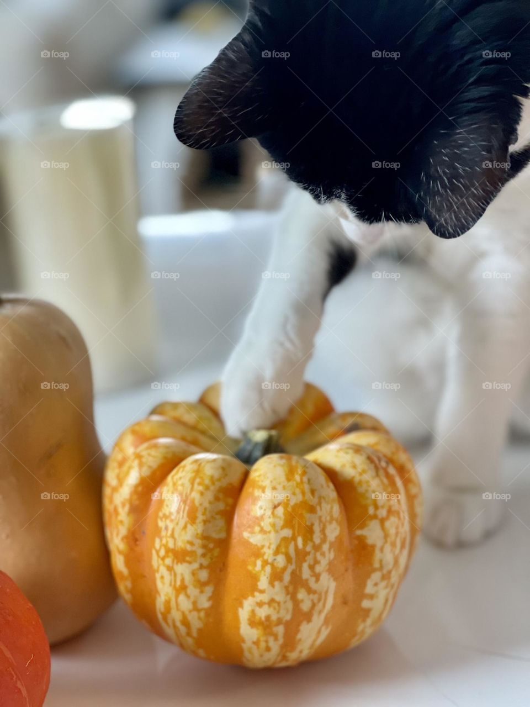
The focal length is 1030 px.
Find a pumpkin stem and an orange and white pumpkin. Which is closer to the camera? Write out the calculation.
Pumpkin stem: at (258, 446), depth ≈ 43.1 cm
Orange and white pumpkin: at (260, 531), depth ≈ 39.2 cm
Depths: 39.2 < 43.1
Closer to the camera: orange and white pumpkin
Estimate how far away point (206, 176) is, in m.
0.459
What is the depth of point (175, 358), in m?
0.511
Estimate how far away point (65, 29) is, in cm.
45.6
